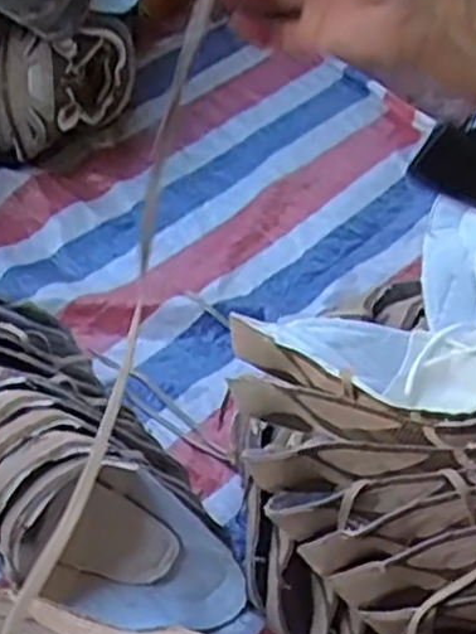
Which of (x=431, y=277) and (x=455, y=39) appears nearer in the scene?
(x=455, y=39)

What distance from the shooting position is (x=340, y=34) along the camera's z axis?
0.481 metres

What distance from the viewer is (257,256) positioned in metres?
1.262

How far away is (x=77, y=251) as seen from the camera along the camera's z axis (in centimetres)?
126.0

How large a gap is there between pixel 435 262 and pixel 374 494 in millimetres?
337

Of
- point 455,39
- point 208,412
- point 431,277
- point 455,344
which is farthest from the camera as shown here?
point 208,412

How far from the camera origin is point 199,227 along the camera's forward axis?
1.327 m

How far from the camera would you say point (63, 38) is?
1268mm

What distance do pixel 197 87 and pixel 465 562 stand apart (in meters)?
1.093

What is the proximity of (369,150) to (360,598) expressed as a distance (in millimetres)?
944

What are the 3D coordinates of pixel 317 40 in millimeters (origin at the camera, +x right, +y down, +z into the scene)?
(43, -149, 499)

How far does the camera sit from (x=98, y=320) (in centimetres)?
109.5

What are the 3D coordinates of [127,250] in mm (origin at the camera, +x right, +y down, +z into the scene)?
(-164, -94, 1260)

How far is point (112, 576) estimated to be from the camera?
84.2 cm

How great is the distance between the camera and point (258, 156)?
149.1cm

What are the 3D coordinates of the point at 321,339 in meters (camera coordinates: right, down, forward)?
(0.078, 0.024, 0.804)

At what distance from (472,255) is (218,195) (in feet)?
1.769

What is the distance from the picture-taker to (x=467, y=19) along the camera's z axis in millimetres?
428

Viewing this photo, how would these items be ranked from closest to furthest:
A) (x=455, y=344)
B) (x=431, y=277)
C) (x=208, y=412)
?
(x=455, y=344), (x=431, y=277), (x=208, y=412)

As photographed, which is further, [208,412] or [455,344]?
[208,412]

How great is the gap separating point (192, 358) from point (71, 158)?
452 mm

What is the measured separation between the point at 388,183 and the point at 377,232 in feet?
0.350

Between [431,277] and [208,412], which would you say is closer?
[431,277]
